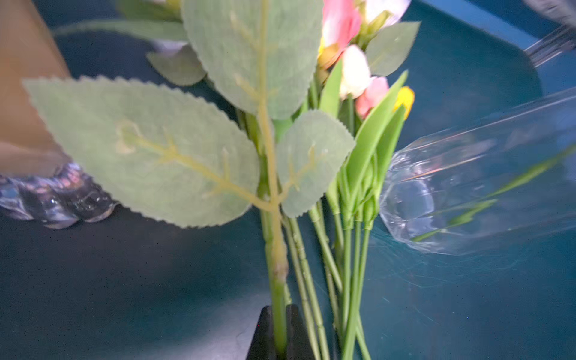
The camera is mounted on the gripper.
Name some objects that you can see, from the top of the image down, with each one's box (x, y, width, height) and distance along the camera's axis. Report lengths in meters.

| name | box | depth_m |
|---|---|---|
| artificial tulip | [340, 45, 31, 54] | 0.180 |
| artificial tulip | [355, 76, 34, 43] | 0.194 |

